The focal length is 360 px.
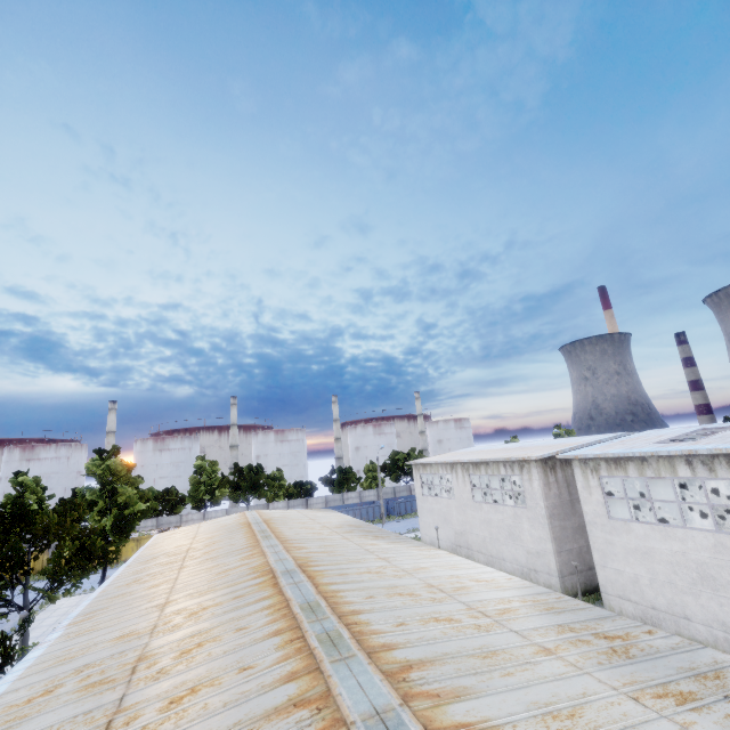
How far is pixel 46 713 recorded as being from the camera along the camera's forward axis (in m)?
6.44

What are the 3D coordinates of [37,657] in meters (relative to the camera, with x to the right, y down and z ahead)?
(-8.05, 7.18, 8.96)

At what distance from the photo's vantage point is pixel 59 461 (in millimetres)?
71500

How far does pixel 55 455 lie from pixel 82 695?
281 feet

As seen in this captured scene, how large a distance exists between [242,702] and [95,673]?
430 cm

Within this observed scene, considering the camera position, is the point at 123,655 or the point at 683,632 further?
the point at 683,632

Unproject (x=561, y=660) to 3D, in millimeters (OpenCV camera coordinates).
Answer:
(3361, 5056, 6234)

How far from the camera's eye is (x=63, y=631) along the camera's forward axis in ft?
34.2

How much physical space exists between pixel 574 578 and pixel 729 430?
11.4m

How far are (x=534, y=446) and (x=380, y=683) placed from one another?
25.8m

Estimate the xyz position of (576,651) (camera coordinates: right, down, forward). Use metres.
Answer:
(3.81, 5.16, 6.57)

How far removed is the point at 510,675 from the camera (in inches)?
226

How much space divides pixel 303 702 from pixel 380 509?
50177 millimetres

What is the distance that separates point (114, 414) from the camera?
251 ft

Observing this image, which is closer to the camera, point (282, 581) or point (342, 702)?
point (342, 702)

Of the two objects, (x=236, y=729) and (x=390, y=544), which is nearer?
(x=236, y=729)

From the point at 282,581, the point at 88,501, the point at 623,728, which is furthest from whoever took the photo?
the point at 88,501

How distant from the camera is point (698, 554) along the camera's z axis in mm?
14773

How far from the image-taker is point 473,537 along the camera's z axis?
28062 mm

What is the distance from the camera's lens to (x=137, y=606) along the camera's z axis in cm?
1124

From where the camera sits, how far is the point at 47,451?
231ft

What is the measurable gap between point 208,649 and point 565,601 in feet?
27.7

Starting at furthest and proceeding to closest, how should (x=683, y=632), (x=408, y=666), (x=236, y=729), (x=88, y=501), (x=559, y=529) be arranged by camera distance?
(x=88, y=501) > (x=559, y=529) > (x=683, y=632) > (x=408, y=666) > (x=236, y=729)
